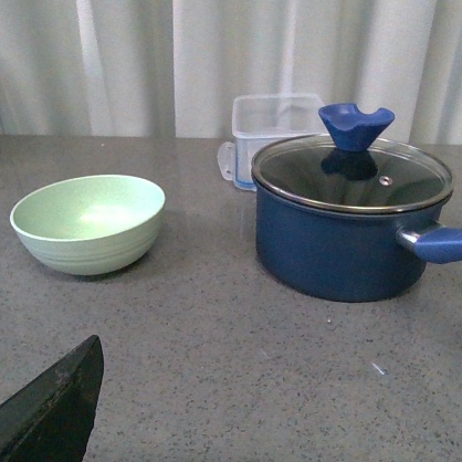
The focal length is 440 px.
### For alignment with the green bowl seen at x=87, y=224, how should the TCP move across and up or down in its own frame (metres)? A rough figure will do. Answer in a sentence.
The alignment correction needed for the green bowl seen at x=87, y=224 in the gripper's frame is 0.16 m to the left and 0.13 m down.

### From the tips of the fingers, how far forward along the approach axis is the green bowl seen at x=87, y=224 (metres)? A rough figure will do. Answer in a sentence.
The fingertips would draw even with the green bowl after a forward move of 0.33 m.

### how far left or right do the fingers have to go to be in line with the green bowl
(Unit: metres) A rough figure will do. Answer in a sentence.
Taken left-right from the claw, the green bowl is located 0.16 m to the left.

